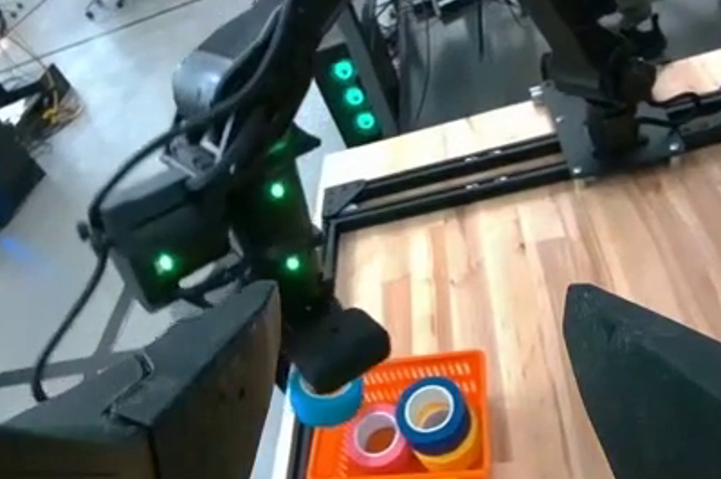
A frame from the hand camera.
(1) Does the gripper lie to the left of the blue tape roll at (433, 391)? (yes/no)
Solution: Yes.
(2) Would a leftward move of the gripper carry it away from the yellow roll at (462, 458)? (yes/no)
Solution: Yes.
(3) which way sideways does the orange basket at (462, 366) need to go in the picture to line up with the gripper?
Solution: Left.
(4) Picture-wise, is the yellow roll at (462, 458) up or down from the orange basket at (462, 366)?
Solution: Down.
